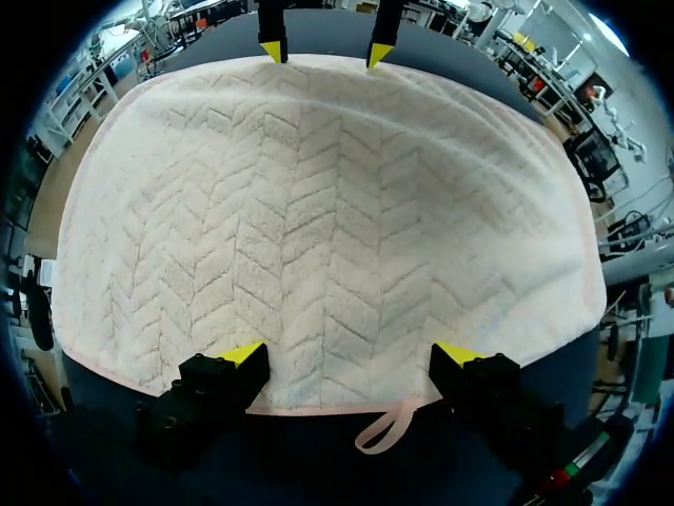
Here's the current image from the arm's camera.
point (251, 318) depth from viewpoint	10.2 centimetres.
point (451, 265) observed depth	12.3 centimetres.
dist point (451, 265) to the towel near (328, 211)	7.8 centimetres.
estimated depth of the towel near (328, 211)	11.9 centimetres.
